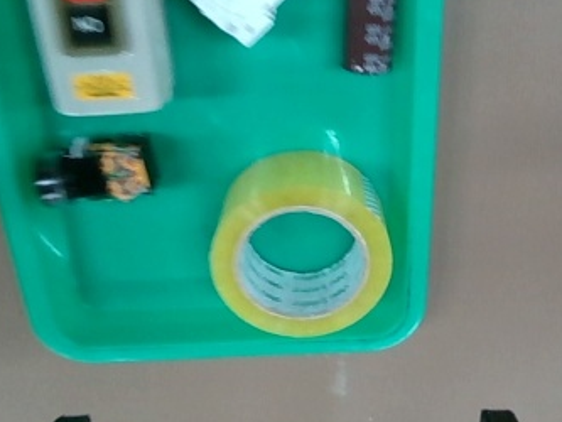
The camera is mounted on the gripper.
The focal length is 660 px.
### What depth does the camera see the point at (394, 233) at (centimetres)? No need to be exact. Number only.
43

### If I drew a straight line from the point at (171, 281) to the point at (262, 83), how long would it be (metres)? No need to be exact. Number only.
0.16

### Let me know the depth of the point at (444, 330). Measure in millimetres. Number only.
484

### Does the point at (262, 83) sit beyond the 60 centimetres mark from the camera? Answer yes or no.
No.

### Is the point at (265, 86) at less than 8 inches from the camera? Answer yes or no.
No.

